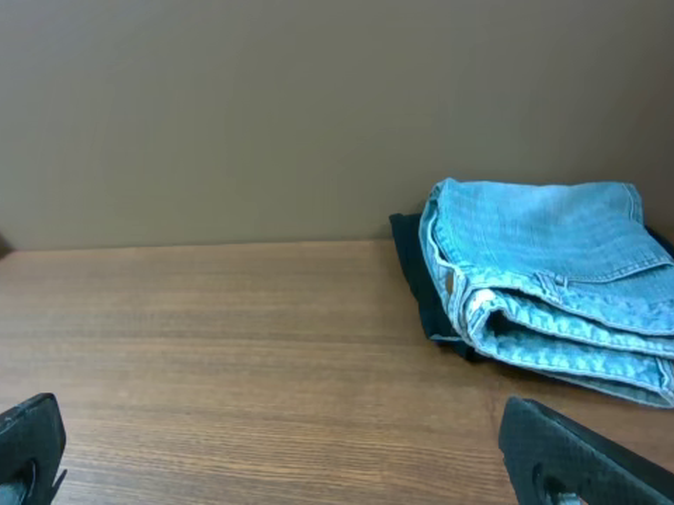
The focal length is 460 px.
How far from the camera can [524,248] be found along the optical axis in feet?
1.512

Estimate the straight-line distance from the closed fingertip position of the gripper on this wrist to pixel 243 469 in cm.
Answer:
24.6

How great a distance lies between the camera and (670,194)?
574mm

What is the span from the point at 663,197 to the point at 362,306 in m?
0.391

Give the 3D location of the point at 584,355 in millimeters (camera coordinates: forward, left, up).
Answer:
(350, -180, -75)

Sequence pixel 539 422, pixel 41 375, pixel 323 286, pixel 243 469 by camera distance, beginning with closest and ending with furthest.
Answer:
pixel 539 422, pixel 243 469, pixel 41 375, pixel 323 286

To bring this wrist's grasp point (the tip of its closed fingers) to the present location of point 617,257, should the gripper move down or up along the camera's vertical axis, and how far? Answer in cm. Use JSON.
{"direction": "up", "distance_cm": 3.0}

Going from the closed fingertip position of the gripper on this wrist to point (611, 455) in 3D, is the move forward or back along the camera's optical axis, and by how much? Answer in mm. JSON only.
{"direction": "back", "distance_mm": 23}

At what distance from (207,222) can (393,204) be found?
0.262 meters

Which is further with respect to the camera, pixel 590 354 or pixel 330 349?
pixel 330 349

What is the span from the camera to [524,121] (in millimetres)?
541

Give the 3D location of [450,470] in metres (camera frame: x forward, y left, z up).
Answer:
(0.301, -0.072, -0.141)

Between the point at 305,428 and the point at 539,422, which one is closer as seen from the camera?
the point at 539,422

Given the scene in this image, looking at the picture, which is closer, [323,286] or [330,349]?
[330,349]

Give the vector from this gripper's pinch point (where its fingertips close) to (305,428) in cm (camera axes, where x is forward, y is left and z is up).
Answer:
(24.2, 1.4, -9.6)

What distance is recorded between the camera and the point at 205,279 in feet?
1.837

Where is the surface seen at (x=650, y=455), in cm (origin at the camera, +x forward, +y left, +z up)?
(30.6, -19.7, -12.8)

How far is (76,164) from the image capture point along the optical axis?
606mm

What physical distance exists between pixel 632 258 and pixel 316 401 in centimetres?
30.1

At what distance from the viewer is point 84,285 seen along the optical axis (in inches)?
22.30

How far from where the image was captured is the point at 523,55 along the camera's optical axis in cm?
50.5

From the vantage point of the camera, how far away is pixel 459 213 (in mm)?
487

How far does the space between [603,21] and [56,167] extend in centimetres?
68.9

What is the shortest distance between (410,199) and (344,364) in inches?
10.80

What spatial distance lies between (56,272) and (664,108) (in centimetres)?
77.7

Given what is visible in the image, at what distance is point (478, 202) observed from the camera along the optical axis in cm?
51.7

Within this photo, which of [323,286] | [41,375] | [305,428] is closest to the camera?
[305,428]
